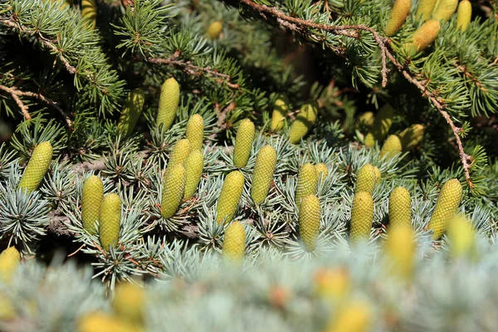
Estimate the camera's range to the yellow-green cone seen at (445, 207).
I'd say 0.534 meters.

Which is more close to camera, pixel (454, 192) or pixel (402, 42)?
Going with pixel (454, 192).

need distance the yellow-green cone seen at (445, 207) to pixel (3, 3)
Looks like 0.350 meters.

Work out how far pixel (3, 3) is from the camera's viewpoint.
Estimated at 0.581 meters.

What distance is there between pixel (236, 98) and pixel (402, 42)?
Close to 0.144 meters.

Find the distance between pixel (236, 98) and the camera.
Somewhere near 0.661 meters.

